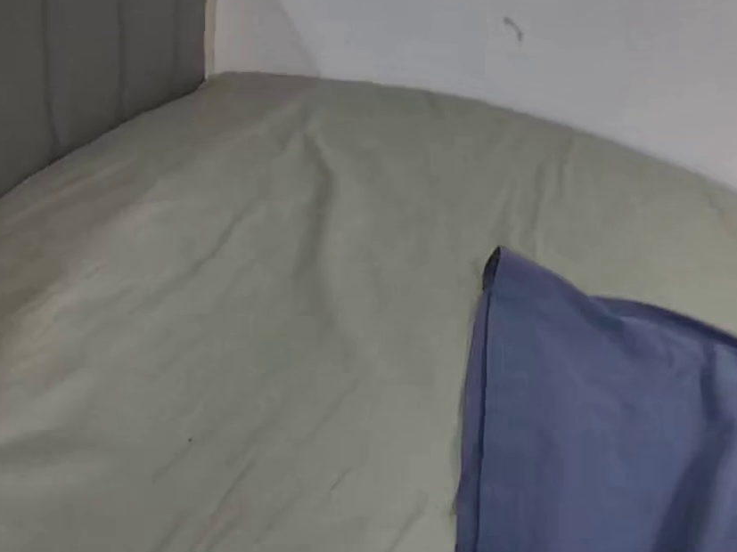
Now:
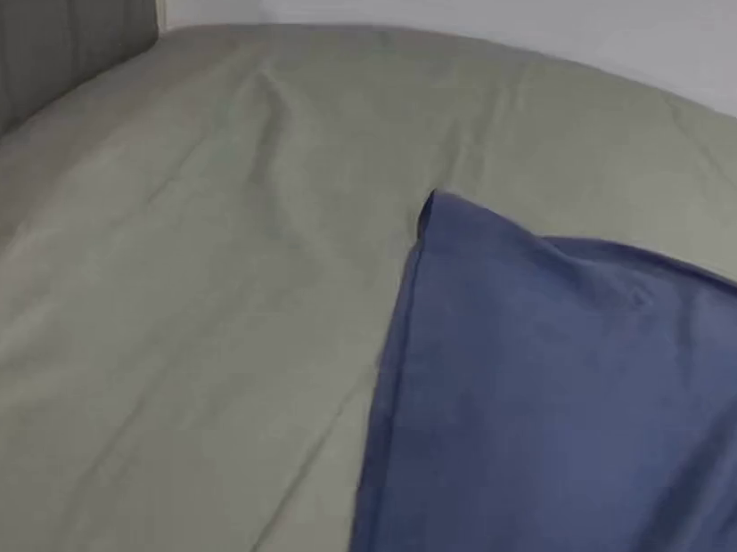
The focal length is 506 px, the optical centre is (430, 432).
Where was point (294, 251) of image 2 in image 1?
[351, 340]
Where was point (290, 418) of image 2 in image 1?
[351, 531]
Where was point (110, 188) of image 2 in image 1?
[156, 243]
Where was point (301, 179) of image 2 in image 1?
[356, 257]
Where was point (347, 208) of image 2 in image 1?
[403, 295]
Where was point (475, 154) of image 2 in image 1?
[527, 241]
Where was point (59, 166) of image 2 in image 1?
[102, 210]
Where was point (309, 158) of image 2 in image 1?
[363, 234]
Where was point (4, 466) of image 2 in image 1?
[40, 548]
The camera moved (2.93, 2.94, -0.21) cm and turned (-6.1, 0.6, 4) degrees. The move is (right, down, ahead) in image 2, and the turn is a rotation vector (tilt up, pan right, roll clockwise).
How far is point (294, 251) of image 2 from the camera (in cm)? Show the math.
In image 1: (351, 340)
Lens distortion: too large to triangulate
Estimated depth ≈ 30.1 cm
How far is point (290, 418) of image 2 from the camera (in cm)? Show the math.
In image 1: (351, 531)
Lens distortion: small
Corrected for the turn = (351, 531) rotated by (6.1, -0.6, -4) degrees = (352, 482)
Disparity in y = 482 - 418 = 64 px
Pixels from centre = 482 - 432 = 50 px
Depth = (focal length · move down - pixels from centre · move ahead) / disparity = (506 · 2.94 - 50 · (-0.21)) / 64 = (1487.64 - (-10.5)) / 64 = 1498.14 / 64 = 23.4 cm
